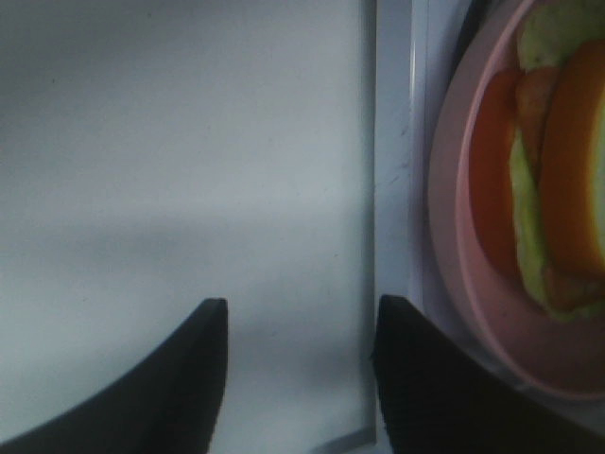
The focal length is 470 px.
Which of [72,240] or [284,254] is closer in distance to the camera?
[72,240]

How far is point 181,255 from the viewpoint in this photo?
22.0 centimetres

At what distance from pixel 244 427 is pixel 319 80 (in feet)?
0.59

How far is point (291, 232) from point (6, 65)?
140 millimetres

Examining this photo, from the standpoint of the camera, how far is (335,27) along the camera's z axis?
236 mm

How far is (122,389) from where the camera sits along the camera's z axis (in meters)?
0.08

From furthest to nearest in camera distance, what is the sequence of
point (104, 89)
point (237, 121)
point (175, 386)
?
point (237, 121), point (104, 89), point (175, 386)

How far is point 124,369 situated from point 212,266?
6.0 centimetres

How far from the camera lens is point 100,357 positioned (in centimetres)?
21.1

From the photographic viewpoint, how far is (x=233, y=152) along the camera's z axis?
225 millimetres

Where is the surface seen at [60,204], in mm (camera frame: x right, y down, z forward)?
(-101, -2, 198)

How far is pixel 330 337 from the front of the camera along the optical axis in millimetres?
257

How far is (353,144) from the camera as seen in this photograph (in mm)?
247

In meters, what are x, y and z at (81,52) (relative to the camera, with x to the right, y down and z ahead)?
(-0.091, -0.064, 0.196)

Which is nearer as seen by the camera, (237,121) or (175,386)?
(175,386)

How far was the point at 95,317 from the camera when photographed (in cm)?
20.9

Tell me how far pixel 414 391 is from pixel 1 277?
0.17 meters
